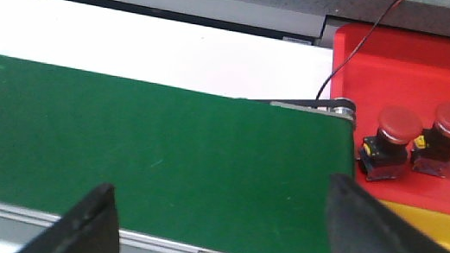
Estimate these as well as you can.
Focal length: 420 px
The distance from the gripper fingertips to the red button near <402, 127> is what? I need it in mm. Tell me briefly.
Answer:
About 305 millimetres straight-line.
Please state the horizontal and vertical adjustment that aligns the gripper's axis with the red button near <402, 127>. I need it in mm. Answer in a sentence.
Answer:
It's 158 millimetres right and 88 millimetres down in the gripper's frame.
